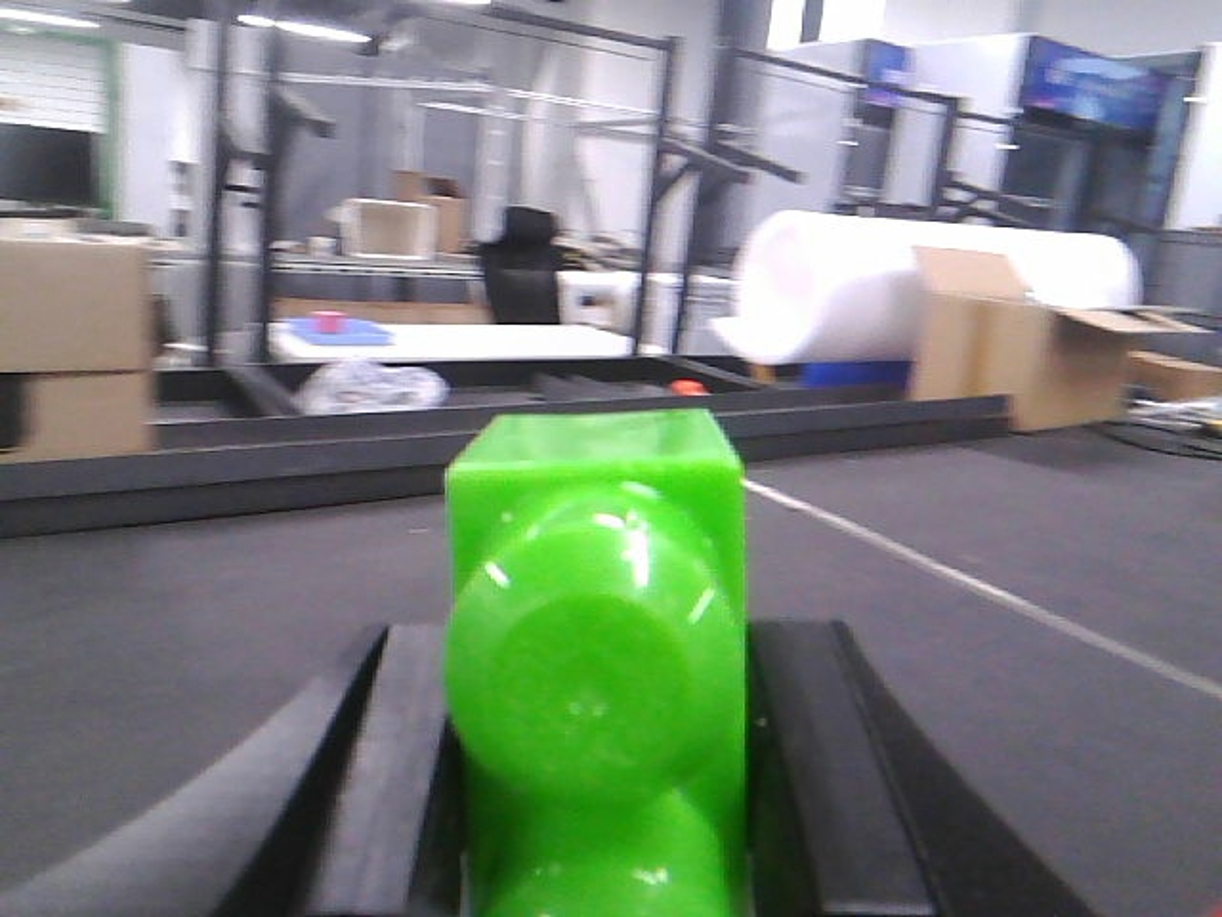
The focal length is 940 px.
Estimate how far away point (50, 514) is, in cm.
100.5
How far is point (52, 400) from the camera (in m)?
1.052
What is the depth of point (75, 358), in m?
1.053
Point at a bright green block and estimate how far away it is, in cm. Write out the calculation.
Location: (596, 650)
Edges: (445, 663), (743, 663)
Apparent size = 743 − 445 = 298 px
Physical size ≈ 3.1 cm
Distance from the camera = focal length × physical size ÷ apparent size = 940 × 3.1 ÷ 298 = 9.8 cm
